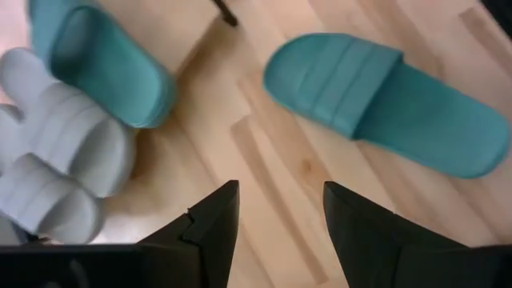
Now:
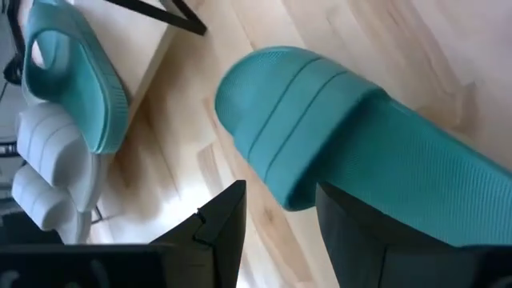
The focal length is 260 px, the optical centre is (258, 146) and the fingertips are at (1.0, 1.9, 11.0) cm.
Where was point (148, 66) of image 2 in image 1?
[192, 48]
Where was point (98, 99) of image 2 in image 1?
[147, 75]
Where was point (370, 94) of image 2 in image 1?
[399, 58]
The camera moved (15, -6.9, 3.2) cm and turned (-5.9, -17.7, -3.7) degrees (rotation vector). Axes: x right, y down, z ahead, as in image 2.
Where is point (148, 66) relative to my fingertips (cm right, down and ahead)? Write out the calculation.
Same point in image 1: (192, 48)
Lens distortion: small
With the camera's turn undone = (192, 48) rotated by (5.9, 17.7, 3.7) degrees = (280, 17)
Disparity in x = 280 - 148 = 132 px
Pixels from centre = 280 - 258 = 22 px
Depth = (focal length · move right - pixels from centre · move ahead) / disparity = (260 · 15 - 22 · 3.2) / 132 = (3900 - 70.4) / 132 = 3829.6 / 132 = 29.0 cm
Right of the camera ≈ -12.4 cm
Down from the camera ≈ -9.0 cm
Offset = (right, down, depth) - fingertips = (-12.4, -9.0, 29.0) - (1.0, 1.9, 11.0) = (-13.4, -10.9, 18.0) cm
Between the fingers? no
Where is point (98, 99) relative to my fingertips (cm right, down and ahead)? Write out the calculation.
Same point in image 1: (147, 75)
Lens distortion: small
With the camera's turn undone = (147, 75) rotated by (5.9, 17.7, 3.7) degrees = (237, 47)
Disparity in x = 237 - 98 = 139 px
Pixels from centre = 237 - 258 = -21 px
Depth = (focal length · move right - pixels from centre · move ahead) / disparity = (260 · 15 - (-21) · 3.2) / 139 = (3900 - (-67.2)) / 139 = 3967.2 / 139 = 28.5 cm
Right of the camera = (x - centre x) · depth / focal length = (98 - 258) · 28.5 / 260 = -17.5 cm
Down from the camera = (y - centre y) · depth / focal length = (99 - 146) · 28.5 / 260 = -5.2 cm
Offset = (right, down, depth) - fingertips = (-17.5, -5.2, 28.5) - (1.0, 1.9, 11.0) = (-18.5, -7.1, 17.5) cm
Between the fingers? no
